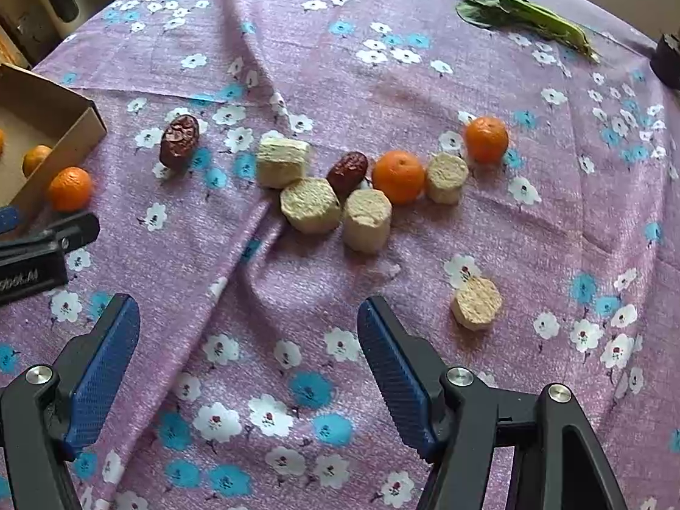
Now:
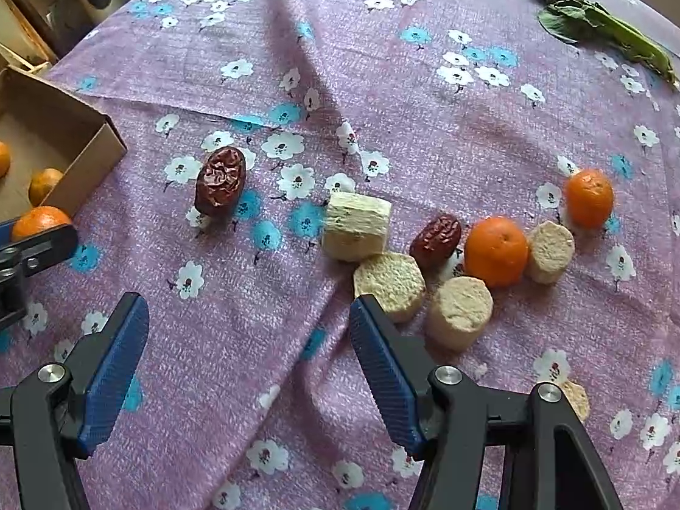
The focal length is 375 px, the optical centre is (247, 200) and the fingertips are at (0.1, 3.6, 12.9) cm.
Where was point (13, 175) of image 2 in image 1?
[5, 156]
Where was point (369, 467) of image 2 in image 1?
[305, 347]
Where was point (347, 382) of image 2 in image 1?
[280, 278]
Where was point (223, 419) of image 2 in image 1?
[183, 311]
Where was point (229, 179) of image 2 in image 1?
[185, 136]
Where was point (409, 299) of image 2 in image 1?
[323, 208]
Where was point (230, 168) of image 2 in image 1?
[186, 129]
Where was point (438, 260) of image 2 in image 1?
[349, 185]
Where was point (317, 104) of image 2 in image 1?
[255, 81]
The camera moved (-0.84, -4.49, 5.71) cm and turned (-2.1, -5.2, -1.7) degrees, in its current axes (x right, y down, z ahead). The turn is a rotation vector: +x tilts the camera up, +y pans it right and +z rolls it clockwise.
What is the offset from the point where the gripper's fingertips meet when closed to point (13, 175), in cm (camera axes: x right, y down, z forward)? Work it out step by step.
Same point in image 1: (5, 156)
Lens distortion: too large to triangulate
Depth ≈ 28.6 cm
Right of the camera ≈ -20.8 cm
Down from the camera ≈ -2.3 cm
Offset = (right, down, depth) - fingertips = (-20.8, -2.3, 28.6) - (0.1, 3.6, 12.9) = (-20.9, -5.9, 15.7) cm
Between the fingers? no
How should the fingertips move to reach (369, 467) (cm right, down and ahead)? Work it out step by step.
Same point in image 1: (305, 347)
Lens distortion: too large to triangulate
Depth ≈ 12.6 cm
Right of the camera ≈ 5.3 cm
Down from the camera ≈ 11.6 cm
Offset = (right, down, depth) - fingertips = (5.3, 11.6, 12.6) - (0.1, 3.6, 12.9) = (5.2, 8.0, -0.3) cm
Between the fingers? no
